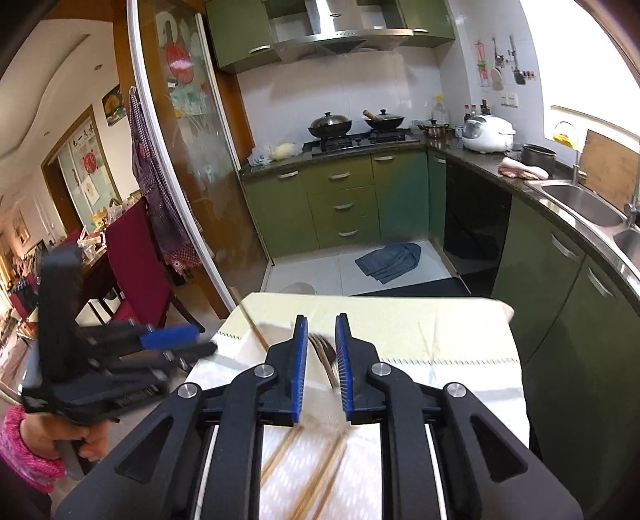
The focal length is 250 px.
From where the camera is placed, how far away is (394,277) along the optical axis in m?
1.613

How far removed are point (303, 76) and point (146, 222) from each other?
1.618 metres

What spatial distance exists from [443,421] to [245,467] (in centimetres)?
5.6

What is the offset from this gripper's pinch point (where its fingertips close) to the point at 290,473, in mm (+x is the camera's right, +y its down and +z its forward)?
(-39, 255, 122)

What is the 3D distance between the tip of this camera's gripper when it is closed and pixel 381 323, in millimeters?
347

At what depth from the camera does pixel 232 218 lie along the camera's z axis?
4.714 feet

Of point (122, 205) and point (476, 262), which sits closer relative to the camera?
point (476, 262)

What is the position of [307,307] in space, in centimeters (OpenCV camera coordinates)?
(-2.3, 9.3, 52.6)

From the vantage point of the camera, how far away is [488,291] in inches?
39.74

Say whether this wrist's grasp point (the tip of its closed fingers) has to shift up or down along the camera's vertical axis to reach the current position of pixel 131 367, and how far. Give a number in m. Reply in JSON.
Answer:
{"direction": "down", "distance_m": 0.034}

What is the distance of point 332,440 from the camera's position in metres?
0.286

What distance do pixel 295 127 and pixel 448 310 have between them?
1929mm

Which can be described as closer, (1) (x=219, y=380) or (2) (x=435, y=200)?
(1) (x=219, y=380)

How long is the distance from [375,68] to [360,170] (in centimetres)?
102.2

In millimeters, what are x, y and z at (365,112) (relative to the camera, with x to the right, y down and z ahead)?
(308, -986, 1360)

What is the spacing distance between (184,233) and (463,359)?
1245mm

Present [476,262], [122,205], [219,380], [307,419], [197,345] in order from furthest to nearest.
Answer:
[122,205] → [476,262] → [219,380] → [307,419] → [197,345]

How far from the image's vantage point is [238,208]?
5.064 ft

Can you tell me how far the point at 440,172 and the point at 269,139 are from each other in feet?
4.573

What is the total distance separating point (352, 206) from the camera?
1.692 metres

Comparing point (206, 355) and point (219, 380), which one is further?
point (219, 380)

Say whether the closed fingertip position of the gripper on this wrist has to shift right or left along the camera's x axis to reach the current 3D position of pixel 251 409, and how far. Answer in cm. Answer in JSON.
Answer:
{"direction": "left", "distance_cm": 2.0}

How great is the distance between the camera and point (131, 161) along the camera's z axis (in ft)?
6.317

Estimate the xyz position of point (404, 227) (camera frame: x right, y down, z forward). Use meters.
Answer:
(0.661, -0.284, 1.786)

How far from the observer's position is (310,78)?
1594 millimetres

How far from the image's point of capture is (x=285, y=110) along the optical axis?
1.754 meters

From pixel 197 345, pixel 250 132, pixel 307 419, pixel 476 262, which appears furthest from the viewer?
pixel 250 132
